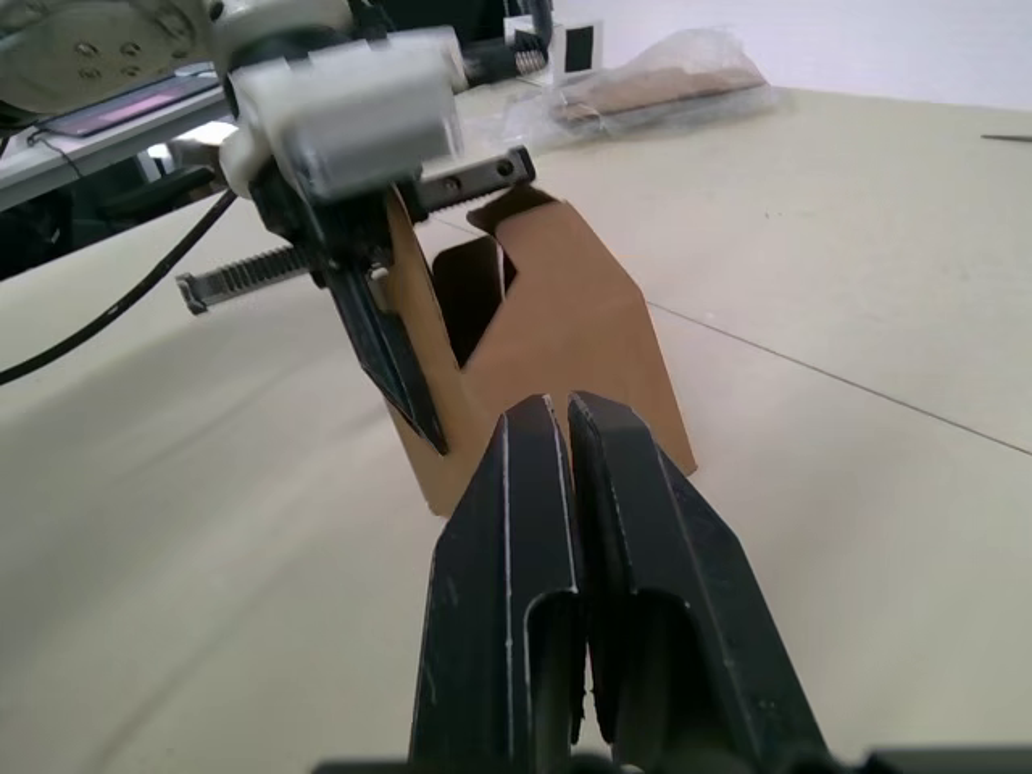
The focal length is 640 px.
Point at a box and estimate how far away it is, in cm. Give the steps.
Location: (524, 310)
Opposite edges: (418, 358), (648, 318)
Apparent span = √((648 − 418)² + (358 − 318)²) = 233 px
Actual span ≈ 8.0 cm
Distance = focal length × actual span ÷ apparent span = 640 × 8.0 ÷ 233 = 22.0 cm
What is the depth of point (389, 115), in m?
0.144
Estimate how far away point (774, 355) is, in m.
0.343
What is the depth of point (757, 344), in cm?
35.4
